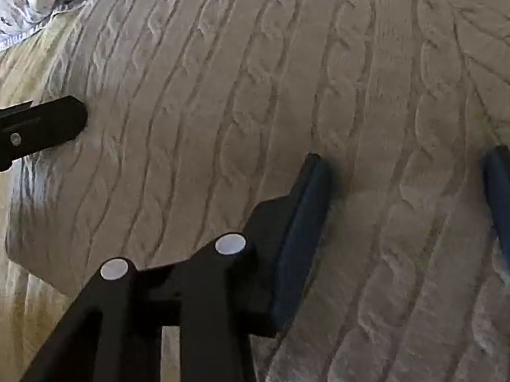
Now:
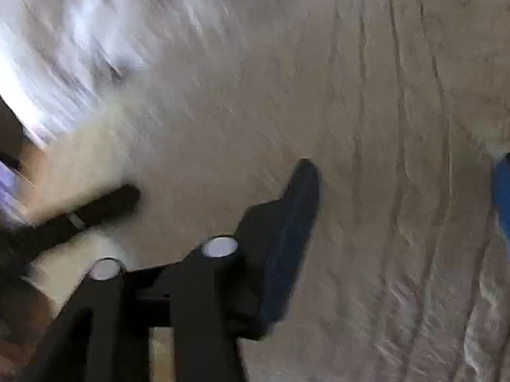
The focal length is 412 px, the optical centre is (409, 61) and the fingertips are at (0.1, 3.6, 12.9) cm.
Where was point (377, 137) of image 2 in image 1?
[384, 94]
